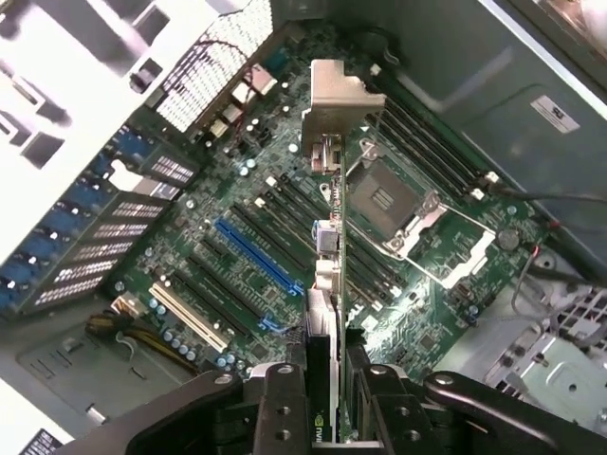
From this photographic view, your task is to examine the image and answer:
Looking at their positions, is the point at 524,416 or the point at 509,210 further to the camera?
the point at 509,210

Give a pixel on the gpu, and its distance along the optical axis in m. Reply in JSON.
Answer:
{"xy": [324, 284], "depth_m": 0.152}

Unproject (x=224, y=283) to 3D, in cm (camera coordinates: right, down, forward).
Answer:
(-7.1, 4.7, 33.7)

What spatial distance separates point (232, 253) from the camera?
0.345 meters

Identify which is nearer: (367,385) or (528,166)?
(367,385)

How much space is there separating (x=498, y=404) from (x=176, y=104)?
254 millimetres

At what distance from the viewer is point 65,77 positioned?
13.85 inches

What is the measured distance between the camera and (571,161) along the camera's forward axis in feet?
0.872

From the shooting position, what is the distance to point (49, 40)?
1.151 feet

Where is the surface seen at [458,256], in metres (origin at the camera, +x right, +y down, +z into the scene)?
(0.147, 0.023, 0.350)

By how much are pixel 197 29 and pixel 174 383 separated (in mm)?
268

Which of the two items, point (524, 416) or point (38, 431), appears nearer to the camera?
point (524, 416)

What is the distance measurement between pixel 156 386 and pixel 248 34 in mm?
278

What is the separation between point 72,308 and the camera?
29.4 centimetres

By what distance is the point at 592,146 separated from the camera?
0.239 m

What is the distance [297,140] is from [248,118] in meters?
0.049

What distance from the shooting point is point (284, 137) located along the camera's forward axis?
1.129ft

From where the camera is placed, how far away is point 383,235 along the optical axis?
0.346 metres
